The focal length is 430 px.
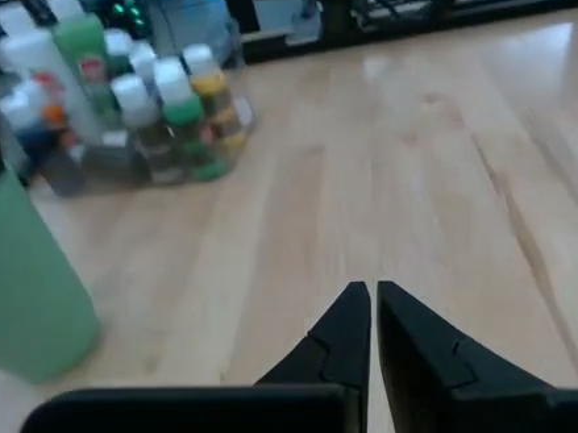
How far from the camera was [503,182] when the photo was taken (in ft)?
1.03

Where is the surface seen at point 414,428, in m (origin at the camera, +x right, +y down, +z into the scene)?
(0.022, 0.037, 0.073)

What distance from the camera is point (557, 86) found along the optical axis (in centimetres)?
40.7

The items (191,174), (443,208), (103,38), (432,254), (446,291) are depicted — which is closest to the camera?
(446,291)

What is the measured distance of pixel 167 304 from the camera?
304mm

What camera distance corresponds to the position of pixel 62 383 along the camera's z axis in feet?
0.90

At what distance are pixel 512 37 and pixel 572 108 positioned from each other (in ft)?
0.68

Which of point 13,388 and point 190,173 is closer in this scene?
point 13,388

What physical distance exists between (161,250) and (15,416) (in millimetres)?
141

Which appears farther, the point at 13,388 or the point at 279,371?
the point at 13,388

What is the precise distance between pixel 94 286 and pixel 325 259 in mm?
181

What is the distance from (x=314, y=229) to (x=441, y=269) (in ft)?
0.34

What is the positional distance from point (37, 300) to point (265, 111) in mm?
342

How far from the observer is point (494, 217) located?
288 mm

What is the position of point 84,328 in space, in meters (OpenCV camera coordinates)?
(-0.130, 0.072, 0.284)

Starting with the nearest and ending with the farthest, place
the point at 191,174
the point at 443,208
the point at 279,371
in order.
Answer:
the point at 279,371, the point at 443,208, the point at 191,174

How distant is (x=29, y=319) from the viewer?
0.25 meters

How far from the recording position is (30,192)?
0.49m

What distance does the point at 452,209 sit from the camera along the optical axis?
0.30 metres

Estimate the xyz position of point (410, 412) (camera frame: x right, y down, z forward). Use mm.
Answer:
(22, 35, 74)

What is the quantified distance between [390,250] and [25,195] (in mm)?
221

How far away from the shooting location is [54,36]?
448mm

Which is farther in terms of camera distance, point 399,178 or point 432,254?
point 399,178
